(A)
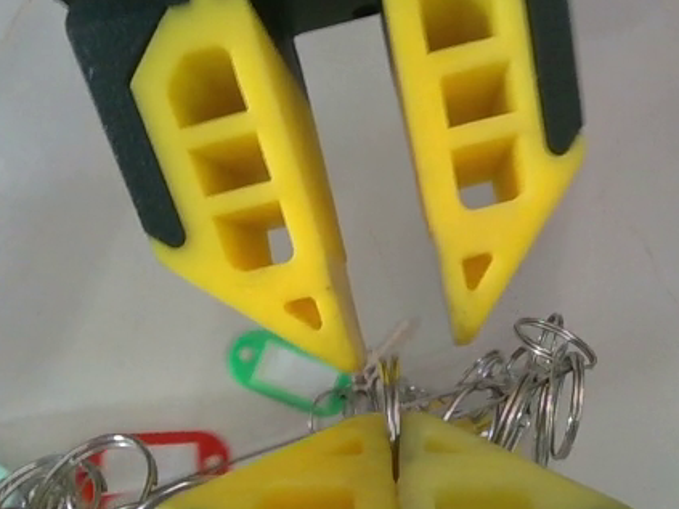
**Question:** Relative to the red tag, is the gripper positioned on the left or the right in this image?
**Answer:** Right.

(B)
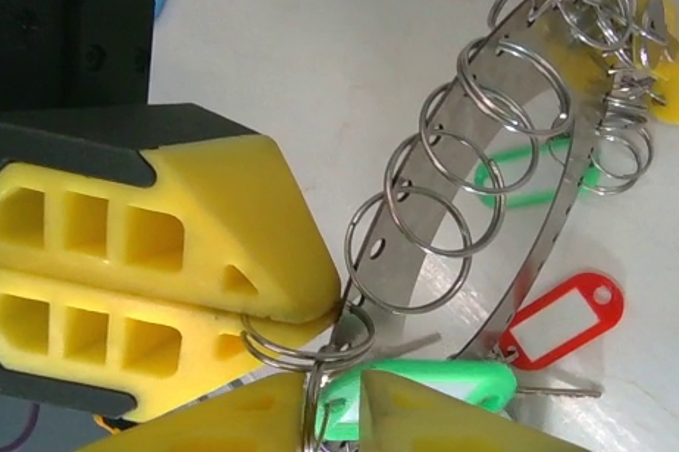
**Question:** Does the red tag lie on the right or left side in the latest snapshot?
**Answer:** Right.

